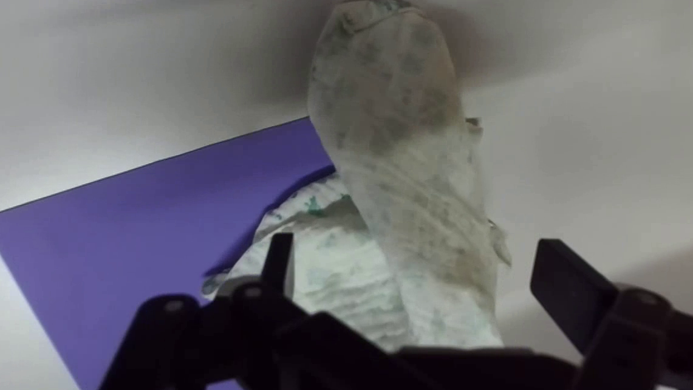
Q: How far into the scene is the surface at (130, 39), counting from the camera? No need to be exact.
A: I'd estimate 22cm.
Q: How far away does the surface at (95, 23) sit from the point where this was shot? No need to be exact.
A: About 21cm.
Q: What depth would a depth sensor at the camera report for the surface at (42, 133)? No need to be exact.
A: It's about 22cm away.
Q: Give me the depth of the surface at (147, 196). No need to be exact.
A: 24cm.
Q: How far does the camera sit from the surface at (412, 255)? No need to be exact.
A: Close to 20cm.
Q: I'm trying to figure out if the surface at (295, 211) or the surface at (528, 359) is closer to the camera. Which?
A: Pretty sure it's the surface at (528, 359).
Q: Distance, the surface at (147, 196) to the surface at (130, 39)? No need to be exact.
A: Around 8cm.
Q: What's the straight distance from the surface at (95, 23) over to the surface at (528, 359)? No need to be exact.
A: 23cm
